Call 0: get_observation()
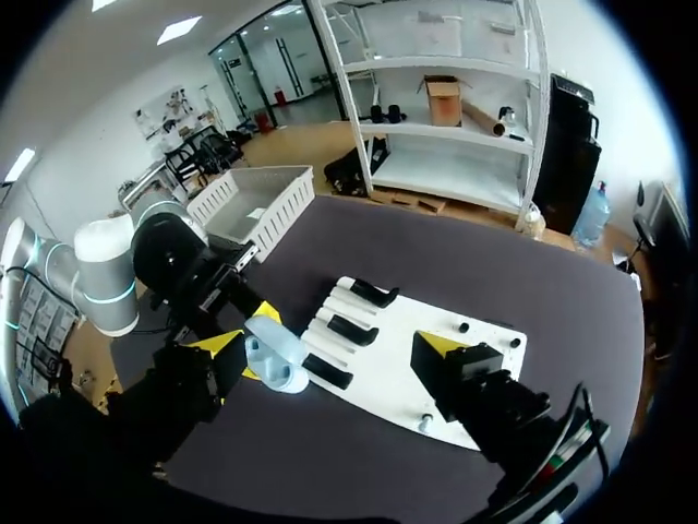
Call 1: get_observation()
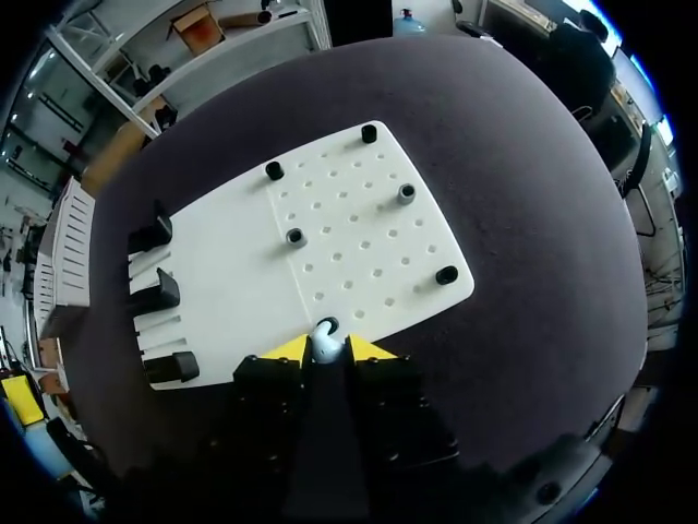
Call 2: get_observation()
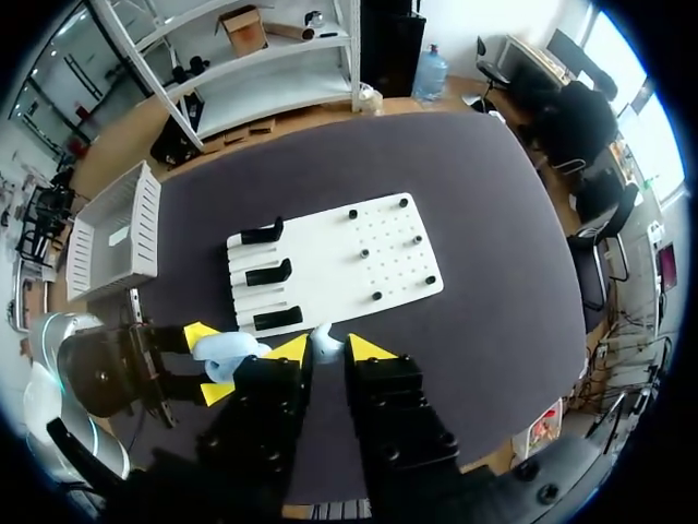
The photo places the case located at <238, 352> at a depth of 4.9 inches.
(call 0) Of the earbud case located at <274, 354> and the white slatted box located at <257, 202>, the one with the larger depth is the white slatted box.
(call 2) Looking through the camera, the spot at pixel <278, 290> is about 12.2 inches away.
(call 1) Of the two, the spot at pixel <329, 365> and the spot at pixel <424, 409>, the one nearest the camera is the spot at pixel <424, 409>.
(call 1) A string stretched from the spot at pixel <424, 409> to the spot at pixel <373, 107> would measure 9.1 inches.
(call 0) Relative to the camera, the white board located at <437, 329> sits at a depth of 10.5 inches.
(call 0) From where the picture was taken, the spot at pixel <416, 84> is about 48.1 inches away.
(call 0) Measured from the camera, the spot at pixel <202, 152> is 85.9 inches away.
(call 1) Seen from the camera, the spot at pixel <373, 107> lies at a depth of 7.4 inches.
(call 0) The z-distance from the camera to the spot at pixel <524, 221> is 42.7 inches.
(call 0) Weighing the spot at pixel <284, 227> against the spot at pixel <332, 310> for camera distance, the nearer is the spot at pixel <332, 310>.
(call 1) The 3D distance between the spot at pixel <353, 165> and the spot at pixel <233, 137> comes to 5.4 inches.
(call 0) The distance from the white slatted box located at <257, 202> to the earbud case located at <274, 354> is 21.2 inches.
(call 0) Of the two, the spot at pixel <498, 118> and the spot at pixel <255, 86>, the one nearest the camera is the spot at pixel <498, 118>.
